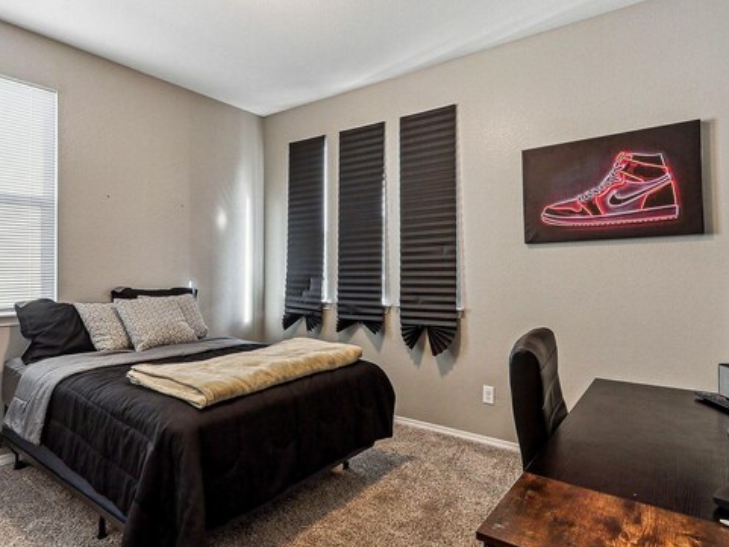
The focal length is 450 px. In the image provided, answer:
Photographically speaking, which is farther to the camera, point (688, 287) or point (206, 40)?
point (206, 40)

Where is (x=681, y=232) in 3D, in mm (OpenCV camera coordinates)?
(1733, -226, 2550)

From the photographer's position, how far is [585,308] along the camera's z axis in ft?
9.40

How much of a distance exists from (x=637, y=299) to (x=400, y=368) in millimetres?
1712

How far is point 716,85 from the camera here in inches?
98.1

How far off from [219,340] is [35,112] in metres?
1.97

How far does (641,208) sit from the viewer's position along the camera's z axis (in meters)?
2.65

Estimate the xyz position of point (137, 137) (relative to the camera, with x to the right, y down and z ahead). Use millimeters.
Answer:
(-1800, -1079, 3442)

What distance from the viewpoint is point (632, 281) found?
272cm

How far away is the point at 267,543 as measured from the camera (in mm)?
1983

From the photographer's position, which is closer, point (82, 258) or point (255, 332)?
point (82, 258)

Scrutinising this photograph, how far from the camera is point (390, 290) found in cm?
367

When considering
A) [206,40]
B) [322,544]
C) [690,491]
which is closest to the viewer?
[690,491]

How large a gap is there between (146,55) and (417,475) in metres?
3.44

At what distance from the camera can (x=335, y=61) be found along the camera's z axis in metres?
3.39

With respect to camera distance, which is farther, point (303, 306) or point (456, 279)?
point (303, 306)

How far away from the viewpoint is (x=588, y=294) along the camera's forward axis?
286 cm

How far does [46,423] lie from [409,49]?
322 centimetres

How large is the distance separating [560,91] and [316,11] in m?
1.63

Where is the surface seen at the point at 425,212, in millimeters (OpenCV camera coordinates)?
(457, -466, 3456)

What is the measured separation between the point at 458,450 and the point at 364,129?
261cm

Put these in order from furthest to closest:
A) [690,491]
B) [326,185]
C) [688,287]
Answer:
[326,185], [688,287], [690,491]

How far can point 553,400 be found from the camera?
1586 millimetres
